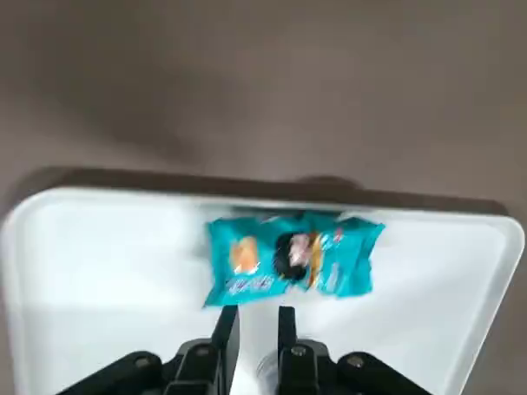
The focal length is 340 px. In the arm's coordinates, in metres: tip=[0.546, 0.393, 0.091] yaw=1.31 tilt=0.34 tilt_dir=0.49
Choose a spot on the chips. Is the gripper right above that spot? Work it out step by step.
Chips: at (290, 260)
Spot straight below the gripper: (245, 266)
Offset right in the image ≈ 0.028 m
Offset up in the image ≈ 0.001 m
Image right, in the arm's axes = (cos(yaw), sin(yaw)) = (cos(1.31), sin(1.31)) = (0.258, 0.966)
Image up, in the arm's axes = (-sin(yaw), cos(yaw)) = (-0.966, 0.258)
Move = offset right × image right + offset up × image up = 0.028 × (0.258, 0.966) + 0.001 × (-0.966, 0.258) = (0.006, 0.027) m
Target = tip + move = (0.546, 0.393) + (0.006, 0.027) = (0.552, 0.420) m
Distance to move = √(0.006² + 0.027²) = 0.028 m
Lined up (within 0.02 m)? 0.028 ≥ 0.02, so no
